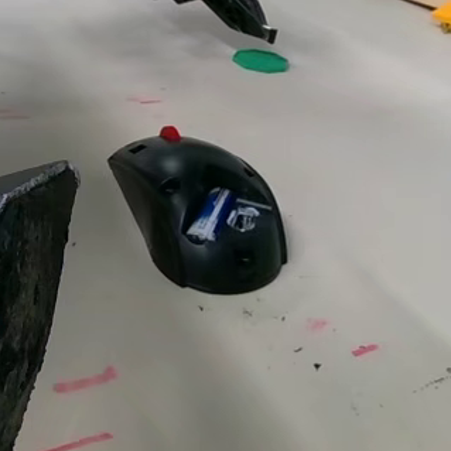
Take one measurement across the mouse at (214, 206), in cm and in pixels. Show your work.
Real span ≈ 6.0 cm
Edge pixels: (144, 239), (266, 182)
Span in pixels = sqrt((266 - 144)^2 + (239 - 182)^2) = 135 px
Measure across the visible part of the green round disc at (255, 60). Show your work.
Real span ≈ 4.8 cm
Edge pixels: (233, 57), (289, 65)
Span in pixels = sqrt((289 - 233)^2 + (65 - 57)^2) = 57 px
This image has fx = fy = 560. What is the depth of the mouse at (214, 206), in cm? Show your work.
Depth = focal length * real span / span in pixels = 560 * 6.0 / 135 = 24.9 cm
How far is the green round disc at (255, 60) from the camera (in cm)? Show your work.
Depth = focal length * real span / span in pixels = 560 * 4.8 / 57 = 47.2 cm
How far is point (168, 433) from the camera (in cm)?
16.1
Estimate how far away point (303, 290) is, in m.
0.225
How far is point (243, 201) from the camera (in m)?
0.243
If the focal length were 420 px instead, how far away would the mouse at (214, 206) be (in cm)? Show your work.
Depth = focal length * real span / span in pixels = 420 * 6.0 / 135 = 18.7 cm
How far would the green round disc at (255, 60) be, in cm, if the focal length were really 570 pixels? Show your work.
Depth = focal length * real span / span in pixels = 570 * 4.8 / 57 = 48.0 cm
